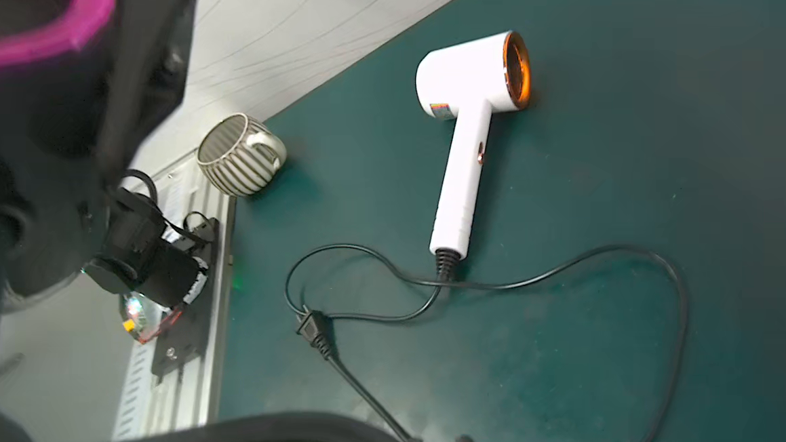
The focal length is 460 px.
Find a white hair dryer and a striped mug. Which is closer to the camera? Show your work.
White hair dryer: at (469, 126), depth: about 47.7 cm
Striped mug: at (239, 154), depth: about 60.2 cm
Depths: 47.7 < 60.2
Closer: white hair dryer
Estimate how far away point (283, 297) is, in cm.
51.5
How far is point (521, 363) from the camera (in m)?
0.359
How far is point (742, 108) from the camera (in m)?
0.405
